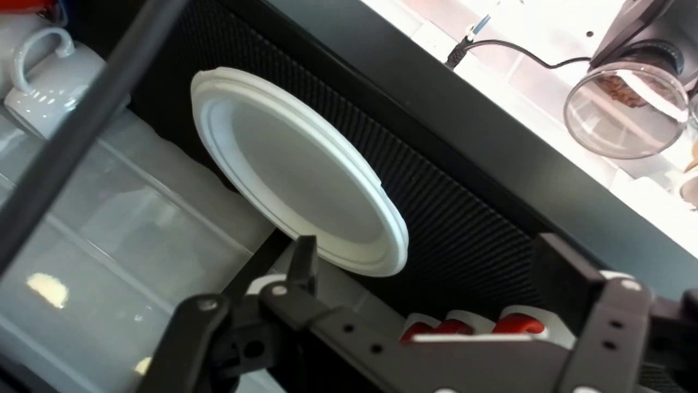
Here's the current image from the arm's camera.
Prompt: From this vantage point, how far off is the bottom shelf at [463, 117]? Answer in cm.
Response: 22.9 cm from the camera.

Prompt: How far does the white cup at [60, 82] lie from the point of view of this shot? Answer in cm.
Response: Roughly 43.1 cm from the viewpoint.

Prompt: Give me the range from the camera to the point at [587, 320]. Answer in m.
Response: That's 0.093 m.

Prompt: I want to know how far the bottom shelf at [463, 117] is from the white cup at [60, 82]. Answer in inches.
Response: Around 17.1 in, point to point.

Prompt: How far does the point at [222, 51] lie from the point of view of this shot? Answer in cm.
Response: About 28.4 cm from the camera.

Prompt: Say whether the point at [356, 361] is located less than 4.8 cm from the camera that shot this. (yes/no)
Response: No.

